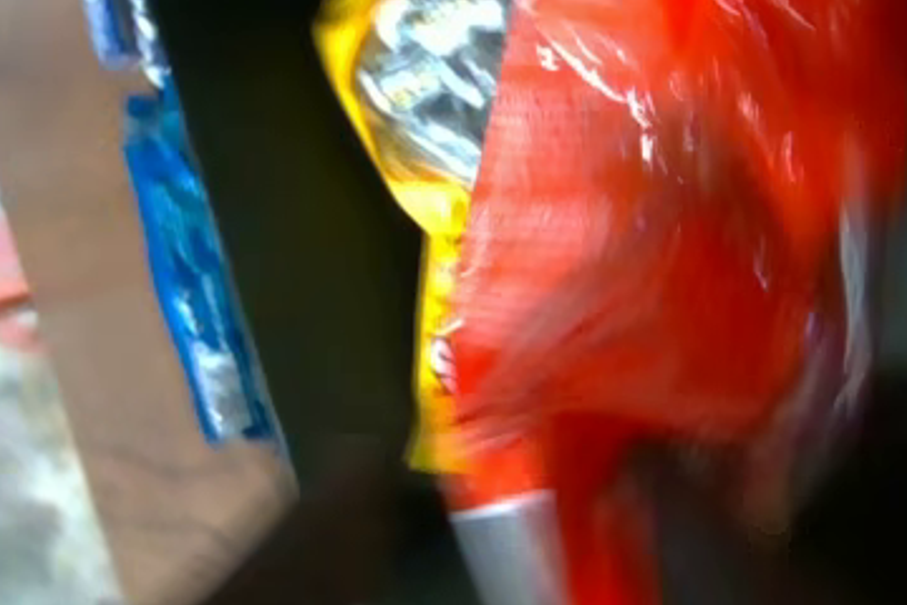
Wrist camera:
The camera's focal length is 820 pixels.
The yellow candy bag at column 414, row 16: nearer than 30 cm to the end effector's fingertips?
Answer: Yes.
